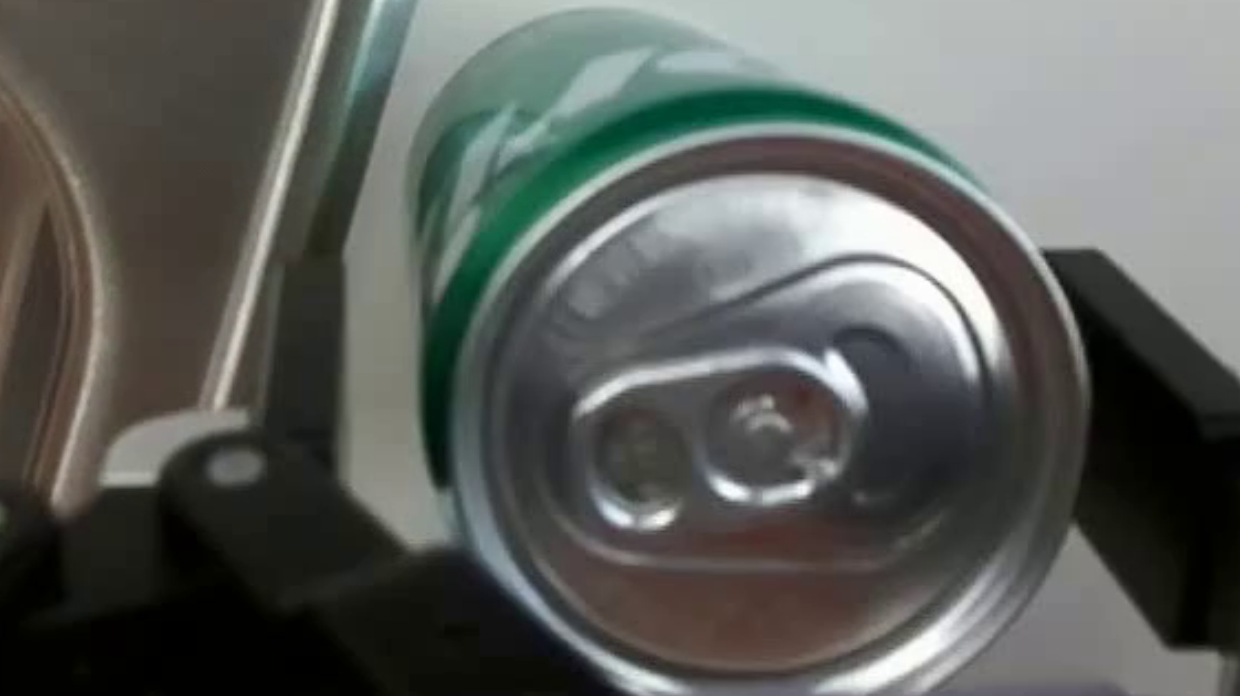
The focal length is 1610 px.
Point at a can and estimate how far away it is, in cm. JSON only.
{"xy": [752, 341], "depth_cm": 14.2}
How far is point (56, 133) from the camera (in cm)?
23.4
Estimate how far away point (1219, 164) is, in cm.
24.1
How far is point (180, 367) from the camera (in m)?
0.241
